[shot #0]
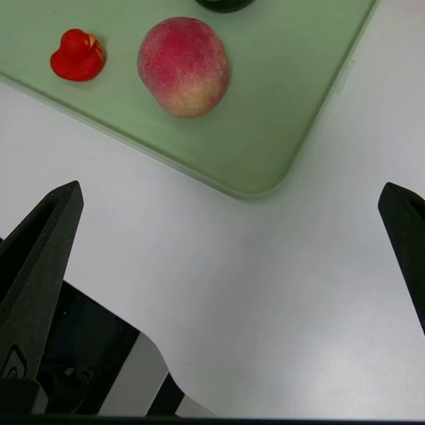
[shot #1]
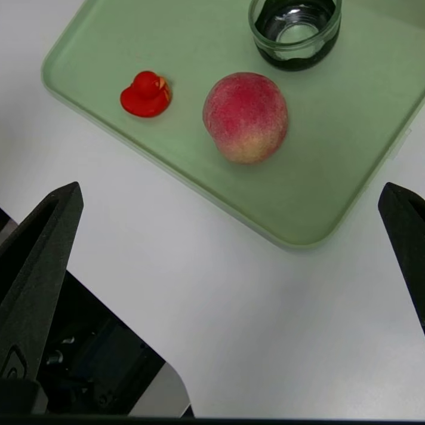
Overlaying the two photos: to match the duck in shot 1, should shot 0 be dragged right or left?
Right
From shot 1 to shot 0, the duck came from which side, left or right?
Right
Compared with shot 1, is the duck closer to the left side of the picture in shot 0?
Yes
